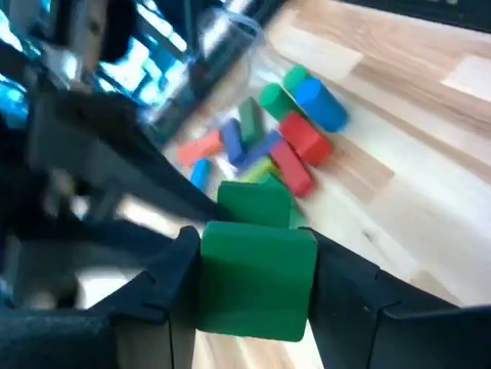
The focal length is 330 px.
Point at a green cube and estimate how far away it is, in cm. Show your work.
Position in the image: (258, 259)
Endpoints: (250, 336), (261, 226)
Span in the image = √((261 - 250)² + (336 - 226)²) = 111 px
True span ≈ 3.0 cm
Distance from the camera = focal length × true span / span in the image = 330 × 3.0 / 111 = 8.9 cm
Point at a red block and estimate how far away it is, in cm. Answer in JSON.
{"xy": [299, 180], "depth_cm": 33.2}
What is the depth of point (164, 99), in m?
0.59
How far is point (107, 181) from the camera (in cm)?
14.1
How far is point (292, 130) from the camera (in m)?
0.35
